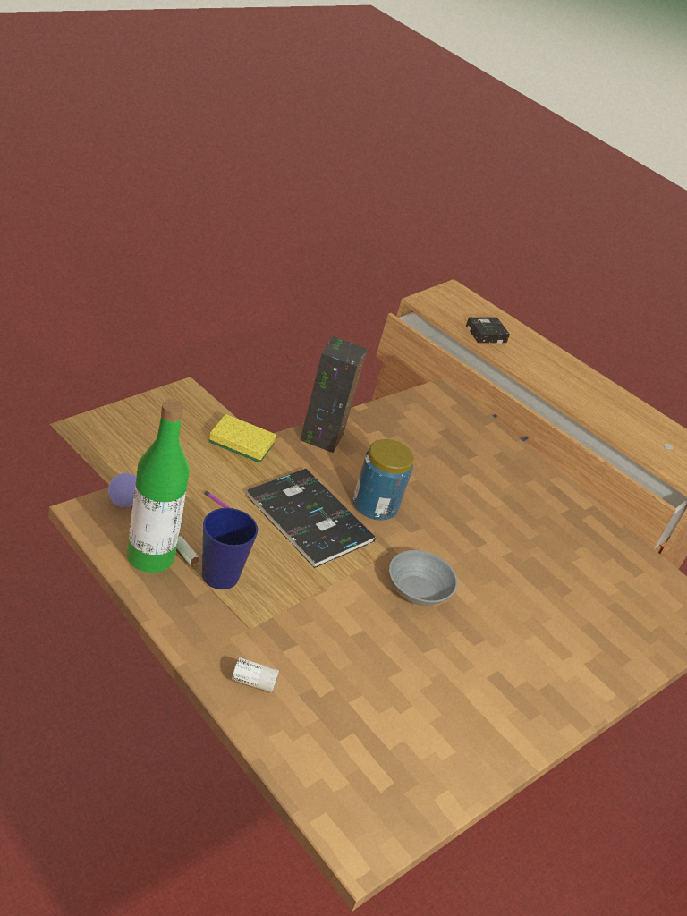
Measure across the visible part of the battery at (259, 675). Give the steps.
True size: about 6.2 cm
Edge pixels: (234, 668), (276, 681)
Size in pixels = sqrt((276 - 234)^2 + (681 - 668)^2) = 44 px
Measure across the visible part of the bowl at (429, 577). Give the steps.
True size: about 10.8 cm
Edge pixels: (391, 577), (456, 577)
Size in pixels = 456 - 391 = 65 px
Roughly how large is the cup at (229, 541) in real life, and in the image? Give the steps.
True size: about 12.8 cm
Edge pixels: (227, 589), (231, 508)
Size in pixels = sqrt((231 - 227)^2 + (589 - 508)^2) = 81 px
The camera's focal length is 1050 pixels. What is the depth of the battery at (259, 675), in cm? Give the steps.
Distance = focal length * true size / size in pixels = 1050 * 6.2 / 44 = 148.0 cm
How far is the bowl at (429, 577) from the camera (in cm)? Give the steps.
Distance = focal length * true size / size in pixels = 1050 * 10.8 / 65 = 174.5 cm
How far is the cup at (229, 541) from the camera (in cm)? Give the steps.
Distance = focal length * true size / size in pixels = 1050 * 12.8 / 81 = 165.9 cm
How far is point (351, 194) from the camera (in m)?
4.86
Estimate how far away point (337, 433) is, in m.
1.94
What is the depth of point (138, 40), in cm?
577.1
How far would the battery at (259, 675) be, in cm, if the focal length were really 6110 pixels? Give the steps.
Distance = focal length * true size / size in pixels = 6110 * 6.2 / 44 = 861.0 cm
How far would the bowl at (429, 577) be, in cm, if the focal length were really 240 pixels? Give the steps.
Distance = focal length * true size / size in pixels = 240 * 10.8 / 65 = 39.9 cm
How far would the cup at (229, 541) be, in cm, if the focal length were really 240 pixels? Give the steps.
Distance = focal length * true size / size in pixels = 240 * 12.8 / 81 = 37.9 cm
